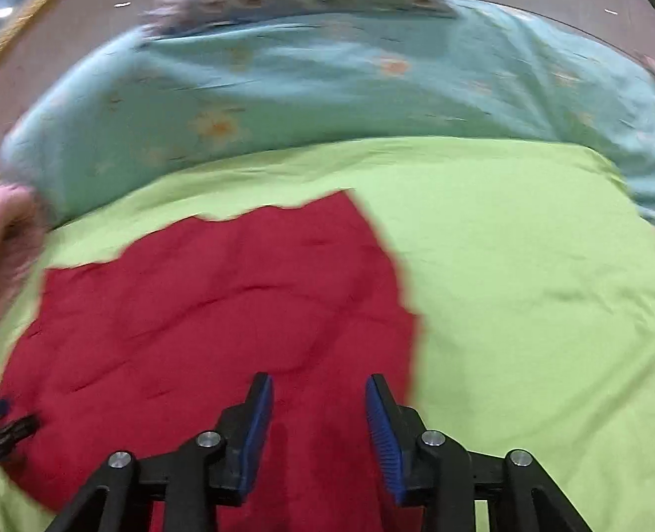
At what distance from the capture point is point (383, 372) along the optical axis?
0.474ft

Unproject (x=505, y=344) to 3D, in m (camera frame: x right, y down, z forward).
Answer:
(0.147, 0.060, 0.217)

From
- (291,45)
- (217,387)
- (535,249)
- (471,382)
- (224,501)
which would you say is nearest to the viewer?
(224,501)

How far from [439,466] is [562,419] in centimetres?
17.0

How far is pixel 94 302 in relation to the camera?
238mm

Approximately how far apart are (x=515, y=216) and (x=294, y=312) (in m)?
0.32

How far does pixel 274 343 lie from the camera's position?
164 millimetres

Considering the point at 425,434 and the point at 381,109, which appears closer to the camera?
the point at 425,434

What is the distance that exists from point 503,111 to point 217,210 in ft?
1.88

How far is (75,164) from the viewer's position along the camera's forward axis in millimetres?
492

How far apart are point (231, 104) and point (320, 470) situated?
0.54 m

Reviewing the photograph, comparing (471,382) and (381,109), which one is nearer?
(471,382)

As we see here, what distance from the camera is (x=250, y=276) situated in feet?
0.67

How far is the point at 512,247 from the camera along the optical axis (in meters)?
0.30

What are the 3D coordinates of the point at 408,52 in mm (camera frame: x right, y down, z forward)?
(149, -394, 452)

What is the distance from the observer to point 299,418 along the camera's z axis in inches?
5.24

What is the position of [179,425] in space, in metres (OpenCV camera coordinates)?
(-0.080, 0.084, 0.135)

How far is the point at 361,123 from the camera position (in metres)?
0.51

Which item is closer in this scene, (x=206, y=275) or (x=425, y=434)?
(x=425, y=434)

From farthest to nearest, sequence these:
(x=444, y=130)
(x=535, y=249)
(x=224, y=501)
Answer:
1. (x=444, y=130)
2. (x=535, y=249)
3. (x=224, y=501)

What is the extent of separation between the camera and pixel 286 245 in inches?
9.02

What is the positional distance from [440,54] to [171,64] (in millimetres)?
486

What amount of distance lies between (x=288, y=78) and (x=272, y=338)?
465 mm
